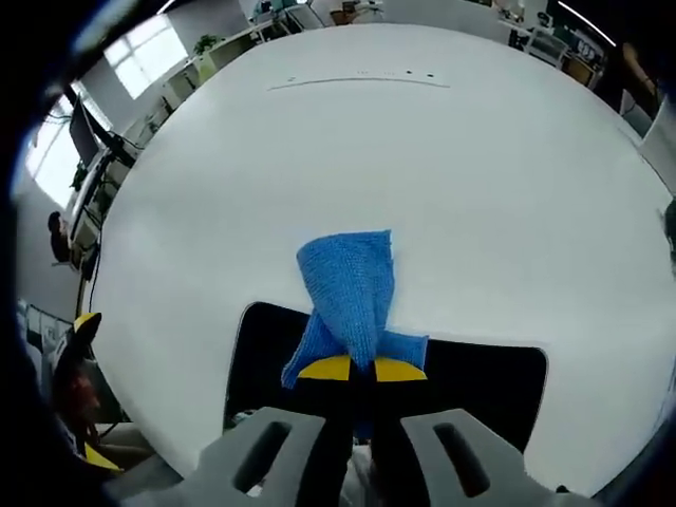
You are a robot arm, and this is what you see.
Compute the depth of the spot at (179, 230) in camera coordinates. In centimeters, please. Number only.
19.2
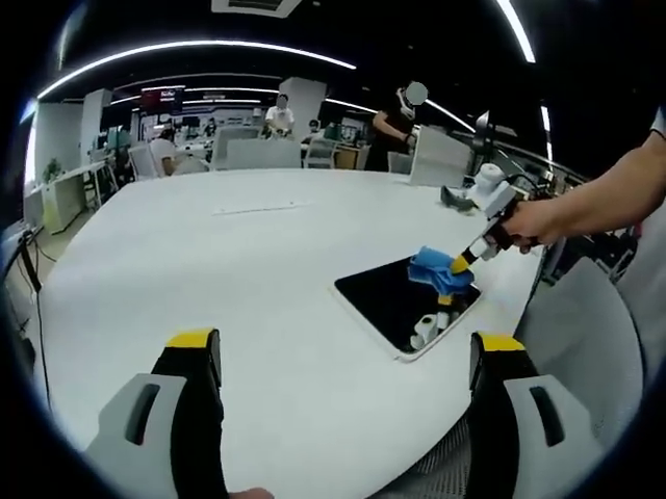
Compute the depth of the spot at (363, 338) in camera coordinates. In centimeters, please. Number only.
25.2
